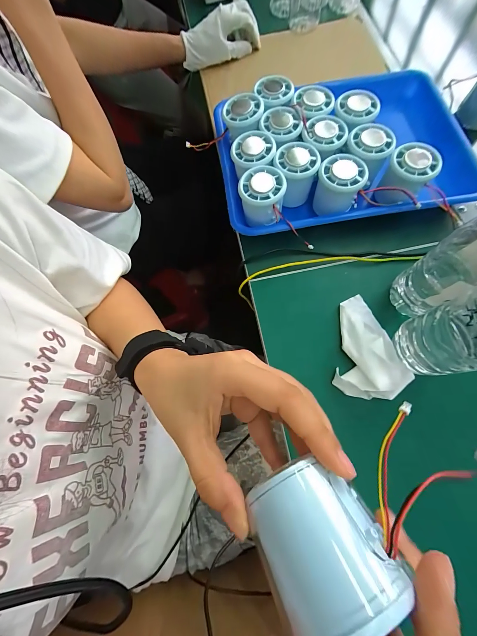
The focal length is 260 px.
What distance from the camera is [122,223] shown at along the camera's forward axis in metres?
0.507

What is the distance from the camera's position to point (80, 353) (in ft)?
0.760

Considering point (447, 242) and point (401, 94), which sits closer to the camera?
point (447, 242)

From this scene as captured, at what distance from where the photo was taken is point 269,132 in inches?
12.92

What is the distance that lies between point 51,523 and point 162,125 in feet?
3.686

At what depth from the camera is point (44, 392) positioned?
201 millimetres

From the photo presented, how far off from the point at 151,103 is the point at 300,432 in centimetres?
106.8

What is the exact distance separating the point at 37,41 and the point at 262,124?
9.99 inches

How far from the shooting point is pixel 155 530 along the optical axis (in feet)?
1.085

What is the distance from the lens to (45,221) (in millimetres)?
226

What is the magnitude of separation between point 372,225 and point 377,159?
0.254 ft

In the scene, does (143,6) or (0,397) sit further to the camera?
(143,6)

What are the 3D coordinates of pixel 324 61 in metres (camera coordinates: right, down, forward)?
(0.182, -0.539, 0.540)

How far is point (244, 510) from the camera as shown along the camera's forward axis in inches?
4.94

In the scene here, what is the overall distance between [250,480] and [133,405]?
19.3cm

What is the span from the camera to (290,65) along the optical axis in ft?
1.711

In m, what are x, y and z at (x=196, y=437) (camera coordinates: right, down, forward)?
(-0.025, 0.070, 0.149)

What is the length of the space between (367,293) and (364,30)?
57.0 cm

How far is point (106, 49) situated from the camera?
1.411 feet

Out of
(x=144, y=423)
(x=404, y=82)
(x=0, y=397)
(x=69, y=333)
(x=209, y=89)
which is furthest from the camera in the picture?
(x=209, y=89)

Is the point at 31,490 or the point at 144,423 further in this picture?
the point at 144,423

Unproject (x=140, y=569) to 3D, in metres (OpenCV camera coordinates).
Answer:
(-0.124, 0.316, 0.324)

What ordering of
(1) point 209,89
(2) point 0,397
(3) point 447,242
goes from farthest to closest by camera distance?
(1) point 209,89
(3) point 447,242
(2) point 0,397
